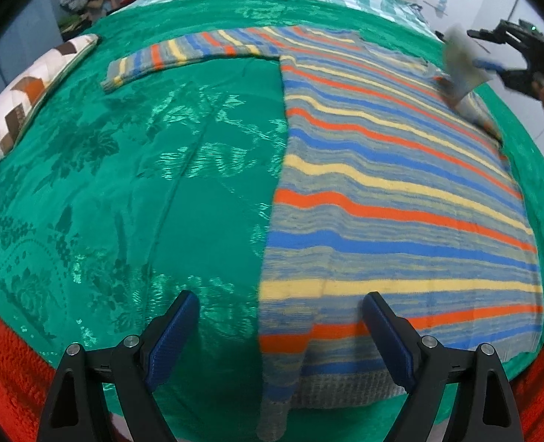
Tell me the distance between the camera and the green bedspread at pixel <133, 171>. (in metres) Tell me briefly.
Somewhere near 0.14 m.

How far off is pixel <326, 121> from the green bedspread at pixel <133, 171> in metres? Tell me briefly.
0.16 m or so.

in the picture how much farther away pixel <443, 205> is than pixel <258, 227>
(in metres) Tell me briefly.
Roughly 0.02 m farther from the camera.

Camera-to-pixel <365, 354> range in metres? Tell me briefly.
I'd estimate 0.11 m.

Which one's nearer, pixel <214, 337> or pixel <326, 121>? Tell me briefly.
Going with pixel <214, 337>.

Tell me how far it is between pixel <365, 354> and pixel <258, 227>. (in metres) Tell me briefly.
My estimate is 0.10 m.

